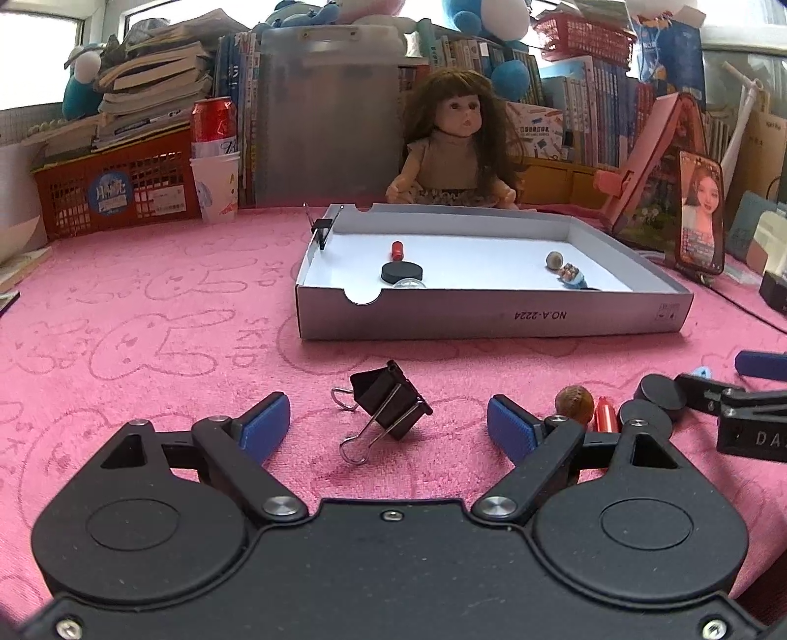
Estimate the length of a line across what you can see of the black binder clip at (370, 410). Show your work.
Physical span ≈ 2.9 cm
Opposite edges: (349, 378), (388, 435)
Span in pixels = sqrt((388 - 349)^2 + (435 - 378)^2) = 69 px
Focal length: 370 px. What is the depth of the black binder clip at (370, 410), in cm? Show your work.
Depth = focal length * physical span / span in pixels = 370 * 2.9 / 69 = 15.6 cm
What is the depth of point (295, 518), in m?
0.055
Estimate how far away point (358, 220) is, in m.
0.413
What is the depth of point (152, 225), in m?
0.499
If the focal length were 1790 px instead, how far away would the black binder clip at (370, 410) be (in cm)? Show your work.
Depth = focal length * physical span / span in pixels = 1790 * 2.9 / 69 = 75.2 cm
